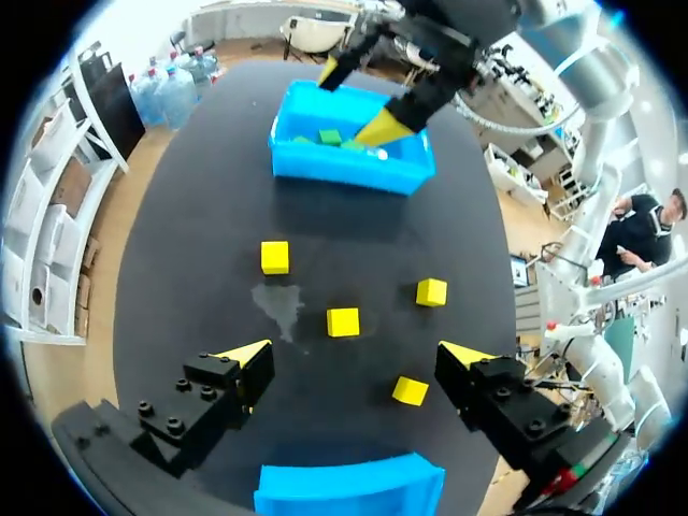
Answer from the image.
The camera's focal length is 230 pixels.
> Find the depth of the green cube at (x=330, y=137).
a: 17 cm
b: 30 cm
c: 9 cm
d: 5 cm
b
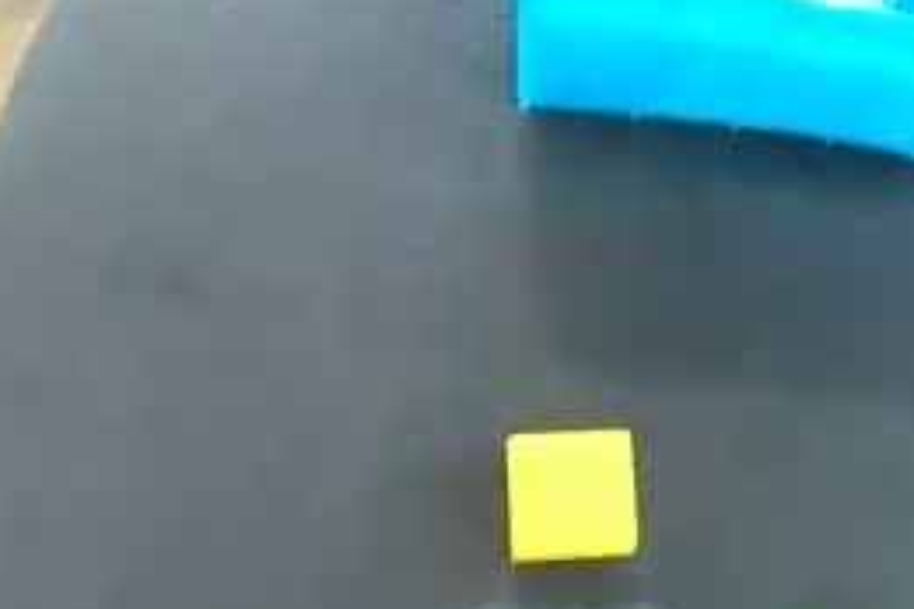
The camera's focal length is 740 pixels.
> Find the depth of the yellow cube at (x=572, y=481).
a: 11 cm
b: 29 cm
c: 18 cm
c
